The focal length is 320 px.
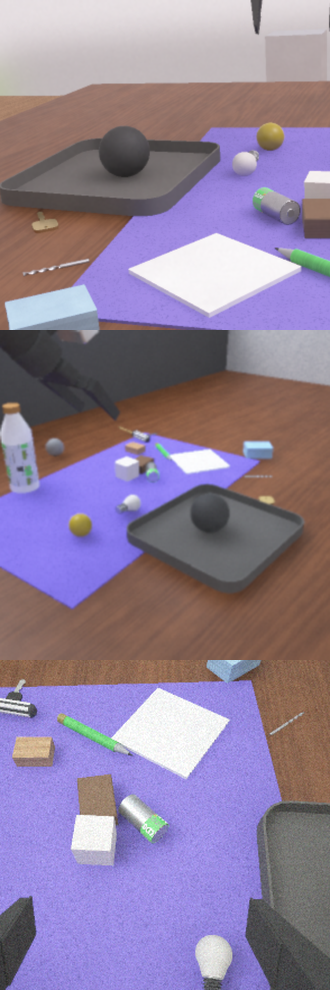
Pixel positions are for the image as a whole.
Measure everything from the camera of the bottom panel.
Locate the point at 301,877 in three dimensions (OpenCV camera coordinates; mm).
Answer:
(132, 51, 329)

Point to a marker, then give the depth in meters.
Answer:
(91, 734), 0.392 meters

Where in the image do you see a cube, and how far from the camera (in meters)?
(94,839), 0.296 meters

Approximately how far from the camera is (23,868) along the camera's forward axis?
31.6cm

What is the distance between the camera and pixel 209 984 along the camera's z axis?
258 millimetres

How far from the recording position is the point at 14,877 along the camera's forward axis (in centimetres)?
31.0

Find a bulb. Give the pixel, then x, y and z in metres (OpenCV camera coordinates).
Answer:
(213, 964), at (0.039, 0.113, 0.260)

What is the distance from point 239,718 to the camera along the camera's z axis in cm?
43.4

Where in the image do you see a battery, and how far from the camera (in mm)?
(142, 819), 324 mm

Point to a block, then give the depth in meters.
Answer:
(97, 796), 0.337 meters

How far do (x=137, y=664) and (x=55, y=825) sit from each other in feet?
0.923

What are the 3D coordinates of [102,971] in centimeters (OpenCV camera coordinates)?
(-5.5, 12.9, 27.5)

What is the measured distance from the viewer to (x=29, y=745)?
37.1 cm

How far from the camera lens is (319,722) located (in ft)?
1.449

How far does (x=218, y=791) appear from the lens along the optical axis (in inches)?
14.82

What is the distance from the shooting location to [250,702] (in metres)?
0.449
